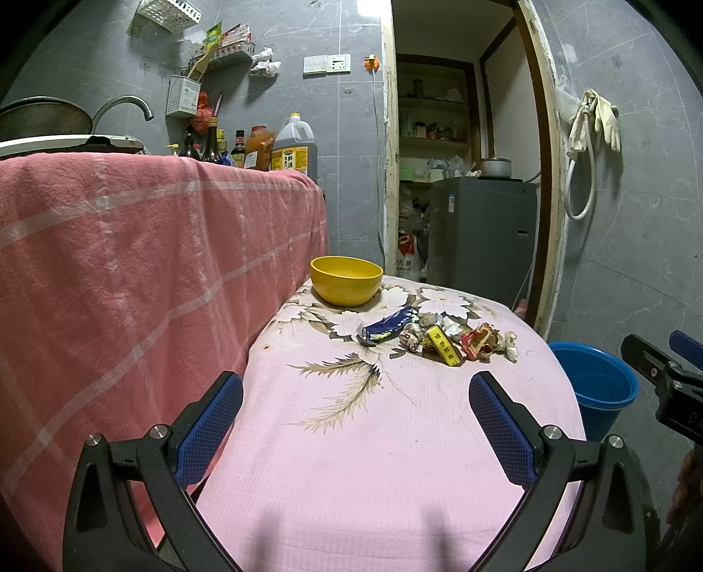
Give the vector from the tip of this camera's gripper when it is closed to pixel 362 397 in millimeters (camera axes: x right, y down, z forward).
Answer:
(10, 71, 141)

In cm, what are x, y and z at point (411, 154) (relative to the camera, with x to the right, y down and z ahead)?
(46.8, -115.0, 194.2)

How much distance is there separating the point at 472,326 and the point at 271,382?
339 millimetres

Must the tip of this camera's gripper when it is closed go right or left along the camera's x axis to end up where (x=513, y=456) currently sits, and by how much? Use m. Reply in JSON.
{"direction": "right", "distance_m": 0.052}

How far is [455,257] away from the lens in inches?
49.22

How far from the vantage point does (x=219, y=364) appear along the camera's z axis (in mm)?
255

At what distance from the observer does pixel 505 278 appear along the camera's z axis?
1.266 meters

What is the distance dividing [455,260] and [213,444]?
1330mm

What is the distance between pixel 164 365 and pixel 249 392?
110 millimetres

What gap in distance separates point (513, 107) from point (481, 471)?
1.916m

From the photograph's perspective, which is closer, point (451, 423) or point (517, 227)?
point (451, 423)

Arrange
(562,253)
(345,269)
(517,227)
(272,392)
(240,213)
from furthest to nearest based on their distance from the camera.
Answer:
(517,227) > (562,253) > (345,269) > (240,213) > (272,392)

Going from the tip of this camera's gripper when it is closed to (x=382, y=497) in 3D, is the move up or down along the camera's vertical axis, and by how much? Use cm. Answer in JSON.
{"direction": "down", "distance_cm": 11.4}

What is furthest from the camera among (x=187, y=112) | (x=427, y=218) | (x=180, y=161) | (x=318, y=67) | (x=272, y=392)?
(x=427, y=218)

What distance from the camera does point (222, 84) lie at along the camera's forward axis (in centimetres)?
71.7

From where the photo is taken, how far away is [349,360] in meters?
0.319

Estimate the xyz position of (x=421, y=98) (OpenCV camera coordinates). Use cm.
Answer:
(53.8, -156.5, 167.0)

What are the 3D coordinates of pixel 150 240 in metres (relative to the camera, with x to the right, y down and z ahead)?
(-0.148, -0.041, 0.154)

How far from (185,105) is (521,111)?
172.6 centimetres

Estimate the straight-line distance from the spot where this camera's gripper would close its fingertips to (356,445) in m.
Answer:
0.124

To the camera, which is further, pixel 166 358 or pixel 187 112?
pixel 187 112

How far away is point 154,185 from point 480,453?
0.344 m

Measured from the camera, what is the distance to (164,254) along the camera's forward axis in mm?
171

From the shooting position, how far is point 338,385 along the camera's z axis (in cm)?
28.2

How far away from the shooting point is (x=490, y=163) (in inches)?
48.24

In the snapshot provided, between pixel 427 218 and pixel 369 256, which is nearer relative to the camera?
pixel 369 256

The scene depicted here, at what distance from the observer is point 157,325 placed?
167 millimetres
